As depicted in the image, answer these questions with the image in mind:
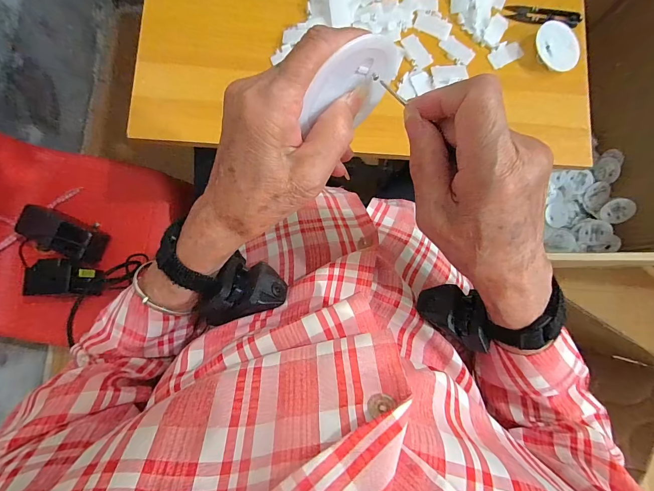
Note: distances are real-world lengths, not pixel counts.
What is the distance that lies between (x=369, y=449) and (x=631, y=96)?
1.07m

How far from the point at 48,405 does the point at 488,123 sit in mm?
291

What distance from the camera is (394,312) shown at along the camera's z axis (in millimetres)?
241

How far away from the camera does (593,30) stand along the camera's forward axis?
2.762ft

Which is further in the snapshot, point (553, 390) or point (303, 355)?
point (553, 390)

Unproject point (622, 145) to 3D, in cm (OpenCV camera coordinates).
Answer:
(75.9, -25.8, 80.1)

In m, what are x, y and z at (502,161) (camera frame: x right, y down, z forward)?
(0.081, -0.039, 0.143)

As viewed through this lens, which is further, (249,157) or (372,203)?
(372,203)

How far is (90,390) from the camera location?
198 mm

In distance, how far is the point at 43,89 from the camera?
2.467ft

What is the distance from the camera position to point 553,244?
2.768ft

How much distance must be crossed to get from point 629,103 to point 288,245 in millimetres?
993

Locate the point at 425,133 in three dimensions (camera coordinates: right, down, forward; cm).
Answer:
(5.5, -6.3, 17.5)

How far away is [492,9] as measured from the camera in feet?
1.37

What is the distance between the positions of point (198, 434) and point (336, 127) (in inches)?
6.53

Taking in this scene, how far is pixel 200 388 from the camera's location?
0.16 meters

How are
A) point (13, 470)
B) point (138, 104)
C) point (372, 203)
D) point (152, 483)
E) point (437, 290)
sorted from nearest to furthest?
point (152, 483), point (13, 470), point (437, 290), point (372, 203), point (138, 104)

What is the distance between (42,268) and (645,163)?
1.26 m

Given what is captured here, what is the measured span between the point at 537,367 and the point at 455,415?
9.1 centimetres

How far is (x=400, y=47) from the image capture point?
408 millimetres

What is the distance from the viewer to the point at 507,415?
261mm

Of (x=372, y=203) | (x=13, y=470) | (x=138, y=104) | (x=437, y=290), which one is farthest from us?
(x=138, y=104)
